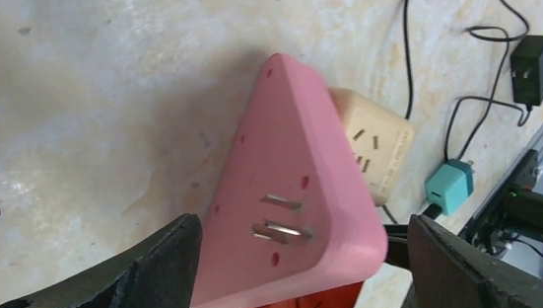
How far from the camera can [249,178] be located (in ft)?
0.707

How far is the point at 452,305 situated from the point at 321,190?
69 millimetres

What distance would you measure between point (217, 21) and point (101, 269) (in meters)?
0.161

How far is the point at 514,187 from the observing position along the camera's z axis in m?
0.563

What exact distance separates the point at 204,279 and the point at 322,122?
10.4 cm

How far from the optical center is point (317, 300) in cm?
23.7

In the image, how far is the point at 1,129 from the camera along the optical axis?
0.177 metres

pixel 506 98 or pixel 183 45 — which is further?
pixel 506 98

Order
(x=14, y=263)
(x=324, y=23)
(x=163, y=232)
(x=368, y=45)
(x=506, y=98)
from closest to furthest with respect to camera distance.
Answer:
(x=163, y=232)
(x=14, y=263)
(x=324, y=23)
(x=368, y=45)
(x=506, y=98)

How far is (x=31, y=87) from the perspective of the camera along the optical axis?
18.0 centimetres

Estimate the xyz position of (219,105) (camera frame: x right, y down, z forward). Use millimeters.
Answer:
(-28, -27, 239)

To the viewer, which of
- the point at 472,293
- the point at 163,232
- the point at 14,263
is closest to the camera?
the point at 472,293

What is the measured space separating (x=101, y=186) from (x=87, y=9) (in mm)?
79

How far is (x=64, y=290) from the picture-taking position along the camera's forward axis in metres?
0.083

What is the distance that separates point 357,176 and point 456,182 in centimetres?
27.4

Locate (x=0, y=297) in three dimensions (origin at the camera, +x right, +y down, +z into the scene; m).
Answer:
(-0.118, 0.063, 0.192)

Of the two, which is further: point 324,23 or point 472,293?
point 324,23

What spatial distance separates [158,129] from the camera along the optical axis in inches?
8.66

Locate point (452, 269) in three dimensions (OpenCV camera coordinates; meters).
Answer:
(0.044, 0.028, 0.098)

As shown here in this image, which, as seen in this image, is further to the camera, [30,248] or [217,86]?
[217,86]

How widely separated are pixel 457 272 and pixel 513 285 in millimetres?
17

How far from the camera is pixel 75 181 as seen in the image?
0.201m

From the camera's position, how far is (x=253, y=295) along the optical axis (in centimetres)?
18.9
